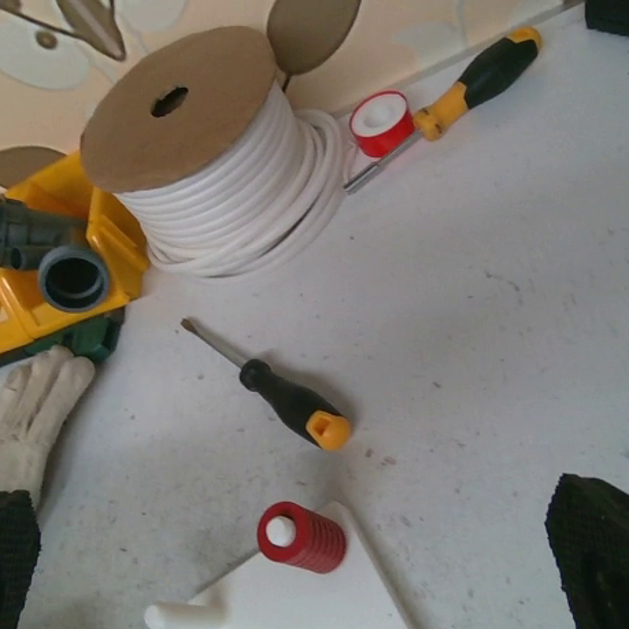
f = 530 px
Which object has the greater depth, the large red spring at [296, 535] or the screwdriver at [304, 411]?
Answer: screwdriver
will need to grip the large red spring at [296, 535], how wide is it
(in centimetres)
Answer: 2.7
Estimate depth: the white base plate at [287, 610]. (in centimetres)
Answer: 31.0
